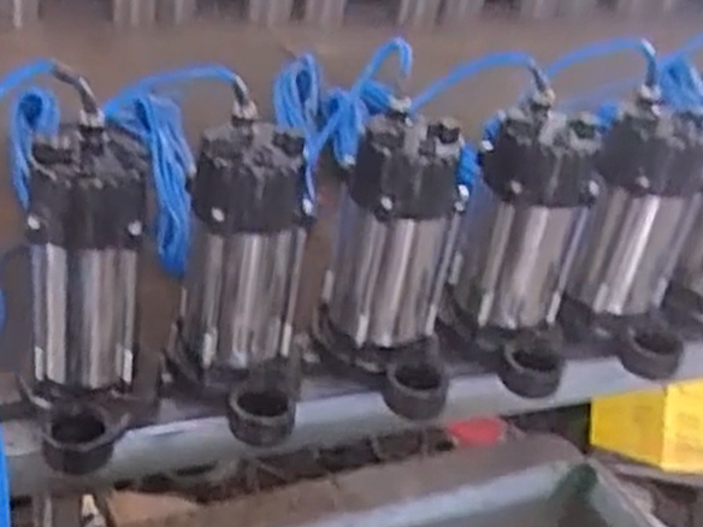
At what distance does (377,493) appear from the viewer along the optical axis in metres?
0.786

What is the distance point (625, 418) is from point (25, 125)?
1.175 m

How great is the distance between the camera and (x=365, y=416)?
35.11 inches

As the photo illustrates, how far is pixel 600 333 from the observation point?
0.995 m

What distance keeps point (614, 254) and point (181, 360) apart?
16.86 inches

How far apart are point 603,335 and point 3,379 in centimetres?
58.5

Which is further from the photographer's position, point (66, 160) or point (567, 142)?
point (567, 142)

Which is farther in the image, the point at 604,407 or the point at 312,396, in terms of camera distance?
the point at 604,407

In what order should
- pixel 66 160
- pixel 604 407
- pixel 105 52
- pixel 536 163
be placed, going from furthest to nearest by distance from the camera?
pixel 604 407 → pixel 105 52 → pixel 536 163 → pixel 66 160

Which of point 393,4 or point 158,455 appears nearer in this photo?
point 158,455

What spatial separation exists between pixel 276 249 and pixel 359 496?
9.29 inches

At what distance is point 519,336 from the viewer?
94.3cm

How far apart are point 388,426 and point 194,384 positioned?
18.6cm

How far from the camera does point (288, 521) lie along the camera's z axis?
755 millimetres

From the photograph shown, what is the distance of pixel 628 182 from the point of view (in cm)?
90.9

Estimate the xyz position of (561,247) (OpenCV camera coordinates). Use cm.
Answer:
(19.0, -1.5, 90.6)

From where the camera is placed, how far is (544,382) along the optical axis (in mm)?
881

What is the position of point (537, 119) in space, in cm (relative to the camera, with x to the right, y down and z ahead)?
(16.3, -12.7, 87.5)

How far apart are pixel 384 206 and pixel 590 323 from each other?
308mm

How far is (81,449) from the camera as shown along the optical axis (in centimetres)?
71.4

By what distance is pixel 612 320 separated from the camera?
99.3 cm

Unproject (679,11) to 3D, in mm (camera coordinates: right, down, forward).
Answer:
(667, -518, 2062)

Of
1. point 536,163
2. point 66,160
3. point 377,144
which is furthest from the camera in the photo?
point 536,163
